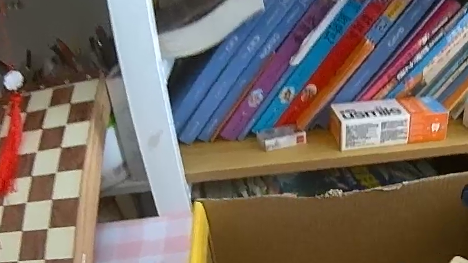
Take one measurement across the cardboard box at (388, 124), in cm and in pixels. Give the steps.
True size: about 5.9 cm
Opposite edges: (386, 99), (391, 145)
Size in the image = sqrt((391 - 386)^2 + (145 - 99)^2) = 46 px
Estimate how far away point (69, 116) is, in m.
0.411
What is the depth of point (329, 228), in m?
0.316
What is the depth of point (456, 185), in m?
0.308
